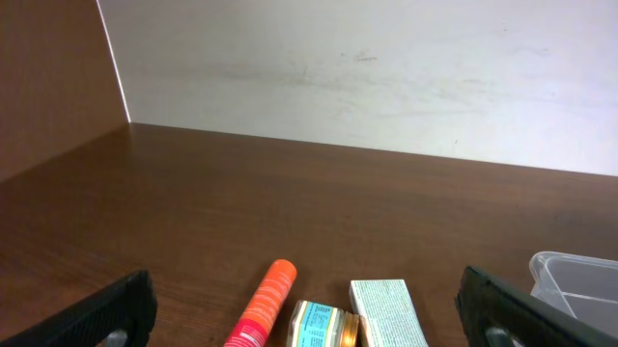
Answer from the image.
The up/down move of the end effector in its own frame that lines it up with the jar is 137 mm down.
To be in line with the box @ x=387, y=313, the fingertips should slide 65 mm right.
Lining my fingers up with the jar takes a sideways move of 9 mm right.
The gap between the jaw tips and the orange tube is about 187 mm.
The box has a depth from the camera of 260 mm.
